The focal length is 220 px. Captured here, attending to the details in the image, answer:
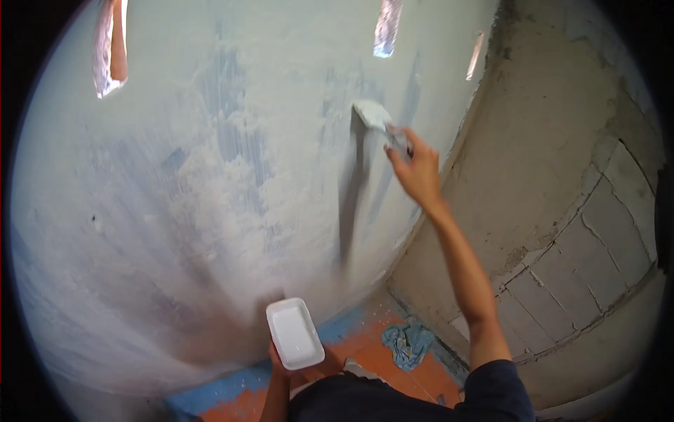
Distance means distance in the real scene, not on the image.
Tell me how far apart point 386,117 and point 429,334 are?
1.69 metres

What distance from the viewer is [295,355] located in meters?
0.50

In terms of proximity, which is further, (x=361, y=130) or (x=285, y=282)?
(x=285, y=282)

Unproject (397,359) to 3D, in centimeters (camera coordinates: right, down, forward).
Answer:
(41.7, 105.8, 134.8)

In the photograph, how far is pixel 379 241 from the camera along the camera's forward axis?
94.7 cm

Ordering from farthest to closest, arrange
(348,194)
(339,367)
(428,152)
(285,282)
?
(339,367)
(285,282)
(348,194)
(428,152)

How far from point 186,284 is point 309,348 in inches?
14.49

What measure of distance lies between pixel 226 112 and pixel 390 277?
1662 mm

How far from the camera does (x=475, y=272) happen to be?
309mm

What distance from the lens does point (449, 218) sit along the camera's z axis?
32.8 centimetres

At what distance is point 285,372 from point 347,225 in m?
0.46

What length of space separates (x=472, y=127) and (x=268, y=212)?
873 mm

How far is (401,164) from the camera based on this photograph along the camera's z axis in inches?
12.99

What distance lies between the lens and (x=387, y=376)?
1.23m

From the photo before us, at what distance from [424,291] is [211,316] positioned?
1.45 meters

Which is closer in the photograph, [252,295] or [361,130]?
[361,130]

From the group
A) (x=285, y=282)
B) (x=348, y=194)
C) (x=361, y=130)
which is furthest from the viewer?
(x=285, y=282)

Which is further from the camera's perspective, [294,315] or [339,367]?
[339,367]

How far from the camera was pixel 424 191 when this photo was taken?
32.7 centimetres

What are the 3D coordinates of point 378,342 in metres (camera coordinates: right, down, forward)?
(0.284, 0.952, 1.465)

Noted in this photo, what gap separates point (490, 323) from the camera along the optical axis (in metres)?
0.28

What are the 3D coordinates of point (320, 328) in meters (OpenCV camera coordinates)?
(-0.164, 0.815, 1.458)

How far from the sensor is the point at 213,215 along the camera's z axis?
0.33 meters
